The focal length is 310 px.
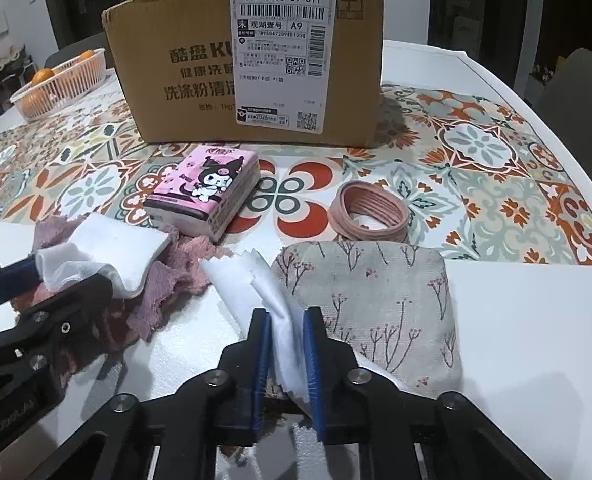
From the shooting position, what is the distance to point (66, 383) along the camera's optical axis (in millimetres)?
123

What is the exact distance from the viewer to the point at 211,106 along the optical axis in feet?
0.778

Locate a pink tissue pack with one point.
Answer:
[205, 195]

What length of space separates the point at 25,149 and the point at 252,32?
1.457 ft

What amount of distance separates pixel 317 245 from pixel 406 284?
4.4cm

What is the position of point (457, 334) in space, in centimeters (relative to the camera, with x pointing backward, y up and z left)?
(-13.7, -4.7, -8.2)

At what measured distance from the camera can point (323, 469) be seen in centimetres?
10.2

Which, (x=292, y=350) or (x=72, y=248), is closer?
(x=292, y=350)

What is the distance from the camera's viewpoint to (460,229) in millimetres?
183

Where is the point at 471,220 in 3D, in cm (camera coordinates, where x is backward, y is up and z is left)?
(-18.8, 1.3, -12.0)

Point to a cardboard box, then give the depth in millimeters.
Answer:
[250, 59], 200 millimeters

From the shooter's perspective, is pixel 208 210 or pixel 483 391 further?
pixel 208 210

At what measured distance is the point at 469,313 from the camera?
14.4 cm

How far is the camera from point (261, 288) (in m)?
0.120

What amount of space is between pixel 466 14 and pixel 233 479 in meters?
3.876

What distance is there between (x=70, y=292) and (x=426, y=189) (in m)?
0.226

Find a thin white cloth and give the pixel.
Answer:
(250,286)

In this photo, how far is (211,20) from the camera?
17.8 centimetres

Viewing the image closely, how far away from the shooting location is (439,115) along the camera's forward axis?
293 millimetres

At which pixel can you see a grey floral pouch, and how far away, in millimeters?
(381, 296), 134 millimeters

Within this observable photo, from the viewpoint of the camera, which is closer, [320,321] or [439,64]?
[320,321]
